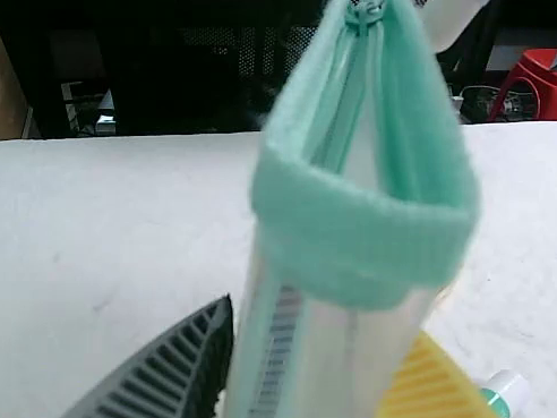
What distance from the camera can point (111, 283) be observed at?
0.330 m

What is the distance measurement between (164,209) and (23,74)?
1.133m

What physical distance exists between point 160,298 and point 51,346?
0.221ft

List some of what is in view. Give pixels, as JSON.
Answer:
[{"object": "pouch", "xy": [356, 210]}]

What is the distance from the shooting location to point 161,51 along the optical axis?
0.574 meters

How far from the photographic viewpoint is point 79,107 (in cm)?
160.3

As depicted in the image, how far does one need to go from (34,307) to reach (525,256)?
1.111 ft

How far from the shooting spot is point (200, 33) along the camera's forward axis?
55.7 centimetres

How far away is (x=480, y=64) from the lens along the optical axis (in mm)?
2035

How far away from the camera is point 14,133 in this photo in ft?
3.860

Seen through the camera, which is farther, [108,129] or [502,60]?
[502,60]

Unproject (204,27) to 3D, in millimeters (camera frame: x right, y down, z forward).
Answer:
(-80, -196, 553)

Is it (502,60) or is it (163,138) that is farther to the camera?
(502,60)

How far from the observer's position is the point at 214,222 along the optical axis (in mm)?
386

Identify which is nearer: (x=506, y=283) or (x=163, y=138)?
(x=506, y=283)

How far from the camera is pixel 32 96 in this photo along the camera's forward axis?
53.12 inches

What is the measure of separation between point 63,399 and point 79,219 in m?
0.150

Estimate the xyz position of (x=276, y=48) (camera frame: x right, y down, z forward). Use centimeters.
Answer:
(-0.2, -18.6, 59.0)
